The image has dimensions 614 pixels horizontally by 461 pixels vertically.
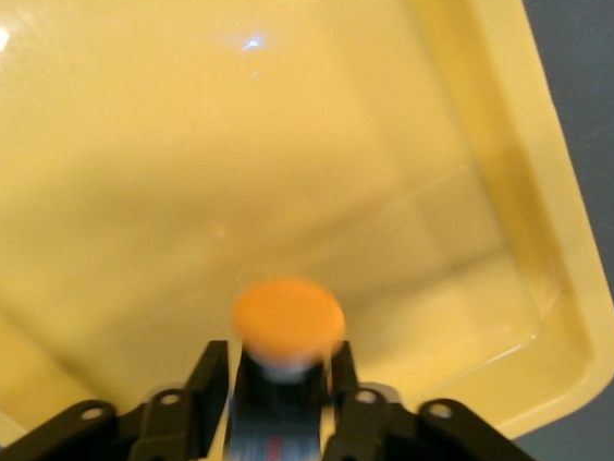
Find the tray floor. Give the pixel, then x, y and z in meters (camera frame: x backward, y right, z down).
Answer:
(425, 220), at (-0.186, 0.052, -0.004)

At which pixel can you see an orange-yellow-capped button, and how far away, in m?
[286, 316], 0.141 m

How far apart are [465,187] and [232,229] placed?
3.98 inches

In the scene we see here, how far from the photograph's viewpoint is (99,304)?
18.7cm

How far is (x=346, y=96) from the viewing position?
0.160 meters

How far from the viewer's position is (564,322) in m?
0.200

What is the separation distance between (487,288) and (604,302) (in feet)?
0.154

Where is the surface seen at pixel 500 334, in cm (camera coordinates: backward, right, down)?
(-21.8, 9.9, 5.3)

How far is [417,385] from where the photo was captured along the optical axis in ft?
0.745

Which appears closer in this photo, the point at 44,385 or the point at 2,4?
the point at 2,4

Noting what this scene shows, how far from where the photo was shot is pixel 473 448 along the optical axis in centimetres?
9.5

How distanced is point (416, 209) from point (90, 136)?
0.134m

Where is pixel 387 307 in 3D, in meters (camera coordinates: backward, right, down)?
(-0.204, 0.038, 0.037)

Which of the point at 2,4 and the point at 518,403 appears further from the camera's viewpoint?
the point at 518,403

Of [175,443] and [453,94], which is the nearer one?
[175,443]

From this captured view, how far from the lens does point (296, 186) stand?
173 millimetres

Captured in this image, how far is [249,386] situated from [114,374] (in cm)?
10.4

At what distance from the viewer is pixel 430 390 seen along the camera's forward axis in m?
0.228

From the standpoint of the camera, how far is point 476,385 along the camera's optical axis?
8.63 inches
